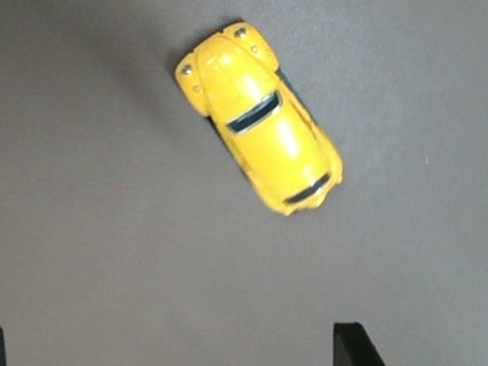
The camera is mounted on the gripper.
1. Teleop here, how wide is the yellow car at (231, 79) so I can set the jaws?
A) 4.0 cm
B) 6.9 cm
A
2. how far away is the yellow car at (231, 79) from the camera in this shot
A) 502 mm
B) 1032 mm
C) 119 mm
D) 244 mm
D
